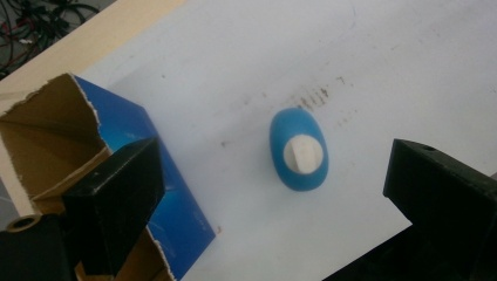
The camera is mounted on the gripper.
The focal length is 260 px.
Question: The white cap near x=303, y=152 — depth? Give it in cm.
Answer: Approximately 20.6 centimetres.

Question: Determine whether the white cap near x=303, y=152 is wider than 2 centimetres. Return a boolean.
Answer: True

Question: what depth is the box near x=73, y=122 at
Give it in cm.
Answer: Approximately 35.1 centimetres.

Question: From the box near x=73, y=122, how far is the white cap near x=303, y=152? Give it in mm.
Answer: Approximately 325 millimetres.

